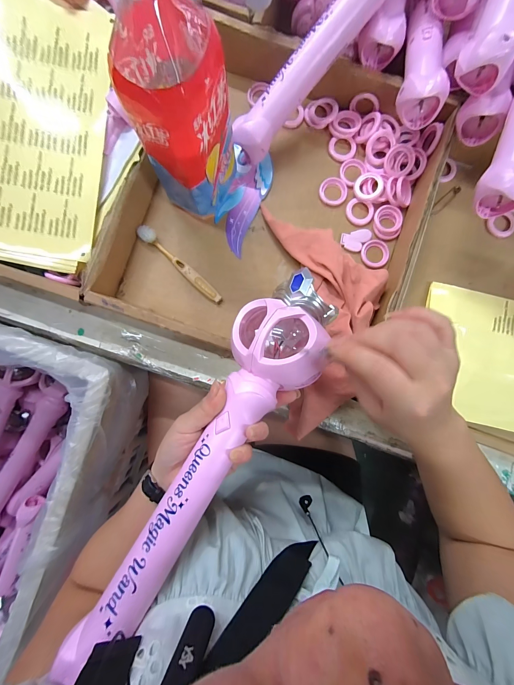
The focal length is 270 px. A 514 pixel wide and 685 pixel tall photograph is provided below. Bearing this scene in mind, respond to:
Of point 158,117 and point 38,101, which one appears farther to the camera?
point 38,101

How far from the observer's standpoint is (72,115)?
1.122ft

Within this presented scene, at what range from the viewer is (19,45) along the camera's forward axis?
345 mm

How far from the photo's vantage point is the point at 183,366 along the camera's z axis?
0.369 meters

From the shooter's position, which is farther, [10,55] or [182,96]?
[10,55]

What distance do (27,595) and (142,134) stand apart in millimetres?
535

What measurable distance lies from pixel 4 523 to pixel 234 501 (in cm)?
57.7

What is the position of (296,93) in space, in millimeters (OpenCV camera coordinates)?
(47, -287, 333)

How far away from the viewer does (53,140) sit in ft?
1.121

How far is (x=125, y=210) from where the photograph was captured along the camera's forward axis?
1.116 feet

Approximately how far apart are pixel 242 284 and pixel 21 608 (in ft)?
1.606

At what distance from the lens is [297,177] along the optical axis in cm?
39.4

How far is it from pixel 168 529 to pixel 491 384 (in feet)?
1.415

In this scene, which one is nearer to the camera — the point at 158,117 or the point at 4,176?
the point at 158,117

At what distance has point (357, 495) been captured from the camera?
1.629ft

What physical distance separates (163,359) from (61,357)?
11.4 centimetres

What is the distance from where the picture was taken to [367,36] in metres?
0.325

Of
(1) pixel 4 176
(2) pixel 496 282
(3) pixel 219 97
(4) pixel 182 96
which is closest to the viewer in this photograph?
(4) pixel 182 96

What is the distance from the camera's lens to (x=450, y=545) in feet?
0.915

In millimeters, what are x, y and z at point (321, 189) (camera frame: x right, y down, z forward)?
(88, -206, 382)

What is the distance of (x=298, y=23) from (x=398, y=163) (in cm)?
21.2

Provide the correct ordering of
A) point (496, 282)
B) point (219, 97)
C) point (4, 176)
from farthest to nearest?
1. point (496, 282)
2. point (4, 176)
3. point (219, 97)

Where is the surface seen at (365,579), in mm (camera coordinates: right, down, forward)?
(91, 197, 215)
